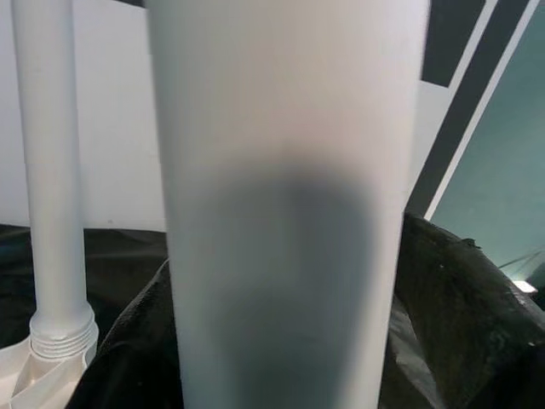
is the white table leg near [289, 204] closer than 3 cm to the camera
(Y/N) N
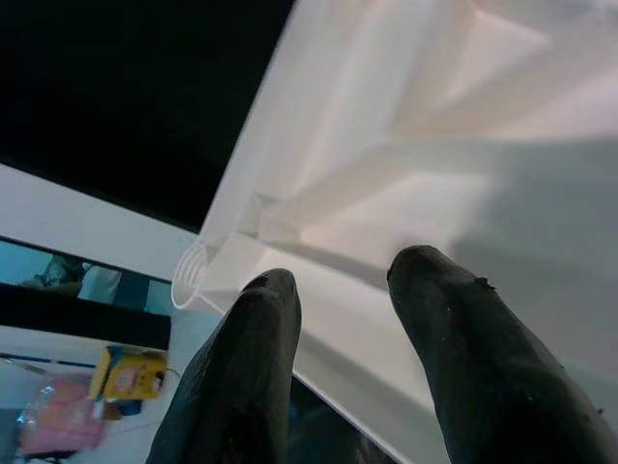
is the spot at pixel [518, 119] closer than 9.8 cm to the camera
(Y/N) N
